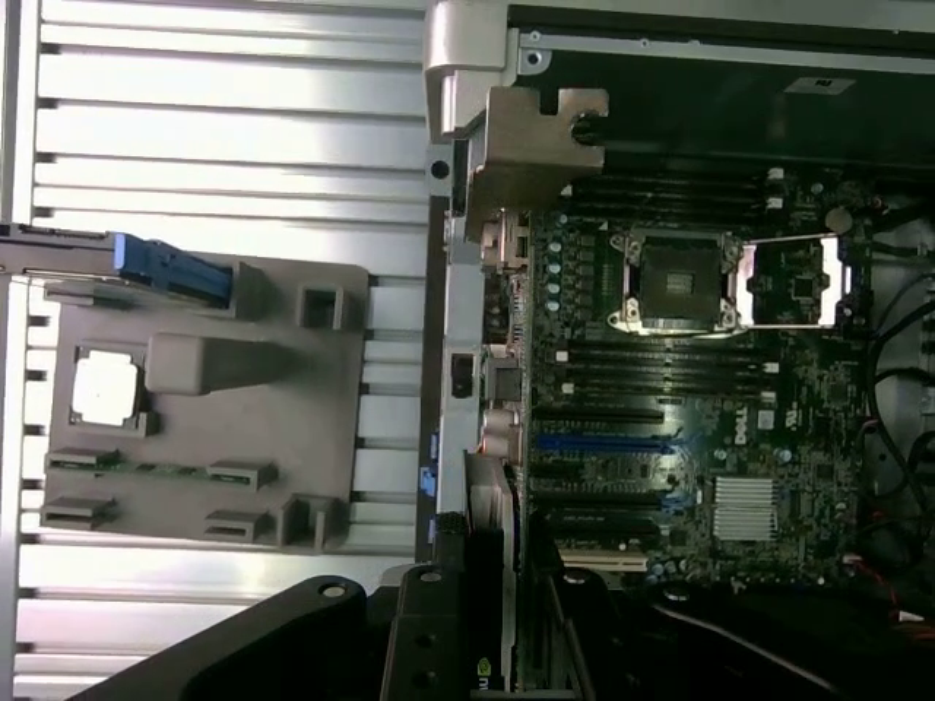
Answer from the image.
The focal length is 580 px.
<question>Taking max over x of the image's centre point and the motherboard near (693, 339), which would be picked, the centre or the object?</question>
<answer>the object</answer>
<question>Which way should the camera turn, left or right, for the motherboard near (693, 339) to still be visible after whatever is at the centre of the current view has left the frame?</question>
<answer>right</answer>
